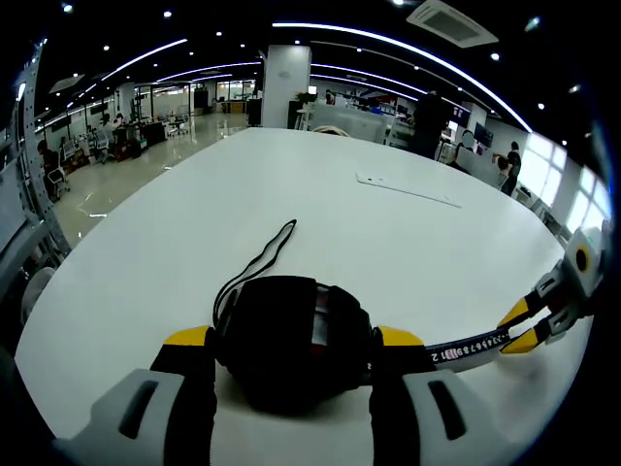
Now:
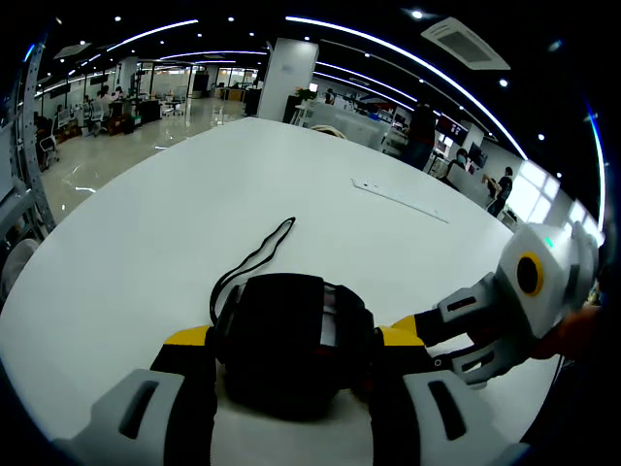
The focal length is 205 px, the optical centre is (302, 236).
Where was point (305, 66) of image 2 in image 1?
[300, 70]
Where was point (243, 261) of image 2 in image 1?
[245, 268]
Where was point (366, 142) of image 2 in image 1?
[371, 137]
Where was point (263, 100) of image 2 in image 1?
[265, 109]
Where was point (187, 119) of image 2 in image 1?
[193, 137]
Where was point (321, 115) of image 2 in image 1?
[324, 116]
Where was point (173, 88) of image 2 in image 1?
[174, 108]
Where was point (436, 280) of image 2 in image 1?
[449, 267]
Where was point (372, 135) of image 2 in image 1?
[376, 129]
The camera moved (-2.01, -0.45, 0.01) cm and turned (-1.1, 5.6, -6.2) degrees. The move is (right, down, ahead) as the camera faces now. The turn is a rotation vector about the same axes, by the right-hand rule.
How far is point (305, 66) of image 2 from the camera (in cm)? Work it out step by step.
Match in image 1: (300, 70)
Lens distortion: too large to triangulate
Estimated depth ≈ 370.2 cm
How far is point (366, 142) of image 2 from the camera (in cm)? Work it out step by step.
Match in image 1: (371, 137)
Lens distortion: too large to triangulate
Estimated depth ≈ 105.6 cm
